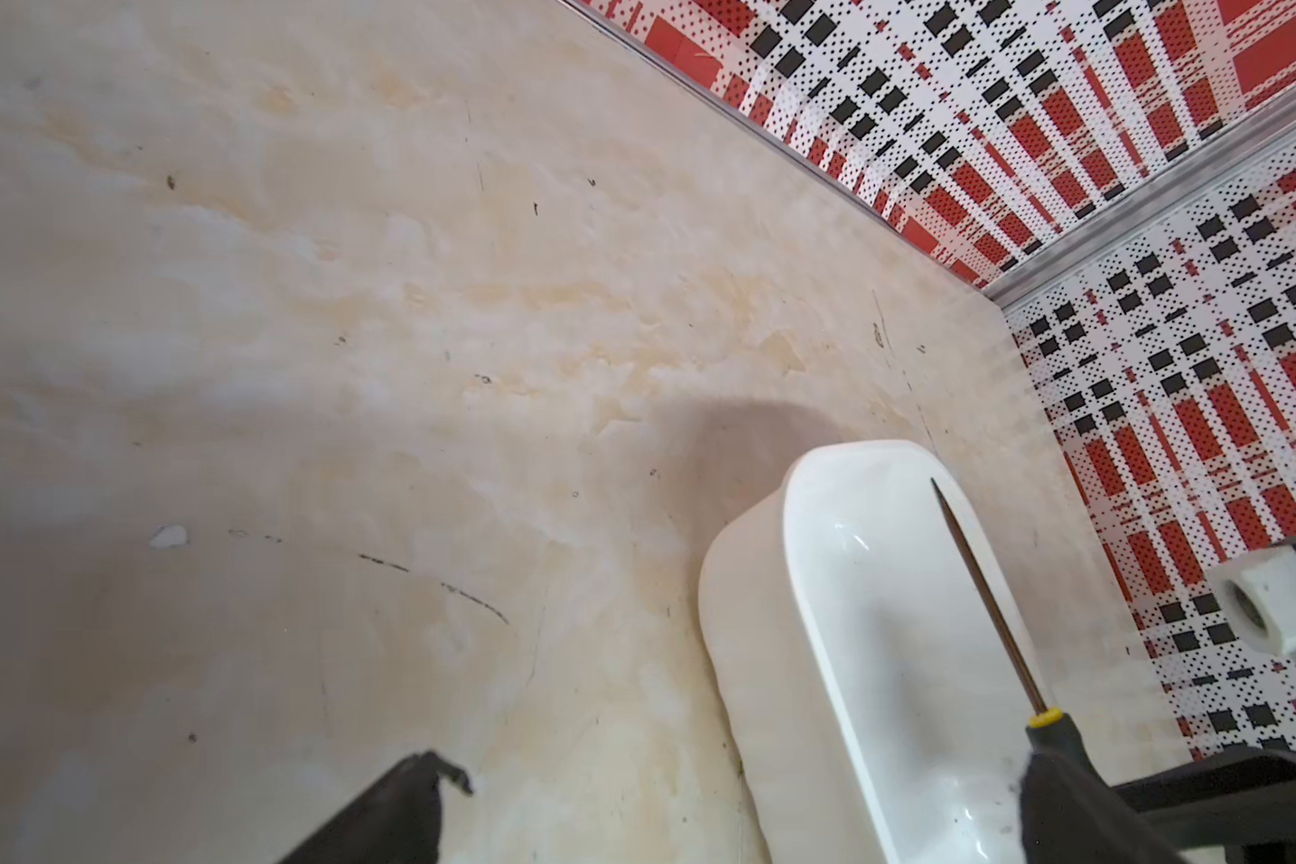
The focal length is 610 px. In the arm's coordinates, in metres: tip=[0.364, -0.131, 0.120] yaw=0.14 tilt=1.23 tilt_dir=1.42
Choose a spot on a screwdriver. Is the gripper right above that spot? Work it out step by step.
Screwdriver: at (1053, 733)
Going straight down, the gripper lands at: (455, 861)
Gap right in the image ≈ 0.182 m
Gap up in the image ≈ 0.040 m
Image right, in the arm's axes = (cos(yaw), sin(yaw)) = (cos(0.14), sin(0.14)) = (0.990, 0.140)
Image up, in the arm's axes = (-sin(yaw), cos(yaw)) = (-0.140, 0.990)
Move = gap right * image right + gap up * image up = 0.182 * (0.990, 0.140) + 0.040 * (-0.140, 0.990) = (0.175, 0.065) m
Target = tip + move = (0.364, -0.131) + (0.175, 0.065) = (0.539, -0.066) m
Length of the move = sqrt(0.175^2 + 0.065^2) = 0.187 m
Lined up (within 0.02 m)? 0.187 >= 0.02, so no
